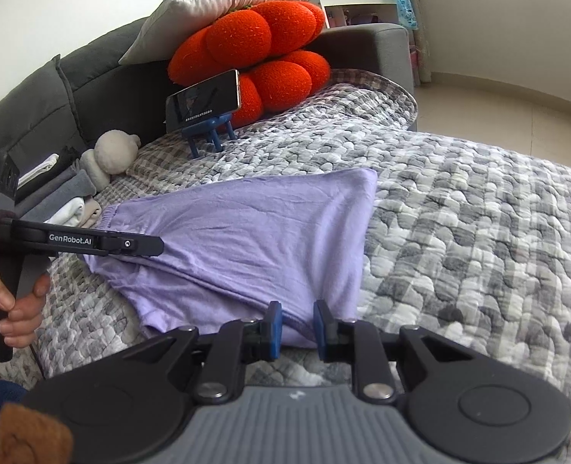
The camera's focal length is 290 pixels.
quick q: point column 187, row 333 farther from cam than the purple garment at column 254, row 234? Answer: no
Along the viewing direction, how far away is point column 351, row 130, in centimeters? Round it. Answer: about 35 cm
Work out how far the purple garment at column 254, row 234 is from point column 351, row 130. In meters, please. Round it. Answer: about 0.21 m
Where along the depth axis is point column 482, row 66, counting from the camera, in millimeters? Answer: about 1312 mm
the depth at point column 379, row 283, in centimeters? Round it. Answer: about 18 cm
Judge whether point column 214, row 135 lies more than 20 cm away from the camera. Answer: yes
